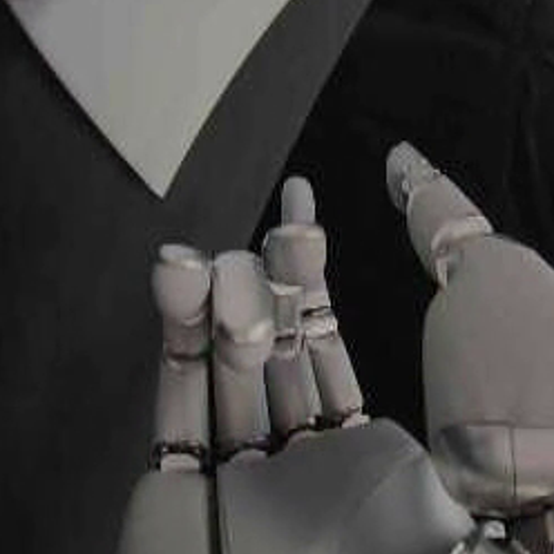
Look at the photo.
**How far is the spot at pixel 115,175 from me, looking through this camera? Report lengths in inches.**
5.6 in

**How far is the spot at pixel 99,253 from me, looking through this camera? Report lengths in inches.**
5.9 in

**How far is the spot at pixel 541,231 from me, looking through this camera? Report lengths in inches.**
19.3 in

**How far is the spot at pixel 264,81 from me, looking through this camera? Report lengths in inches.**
9.2 in

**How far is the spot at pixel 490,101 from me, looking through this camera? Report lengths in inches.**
21.9 in

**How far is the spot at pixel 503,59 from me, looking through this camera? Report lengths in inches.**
22.1 in

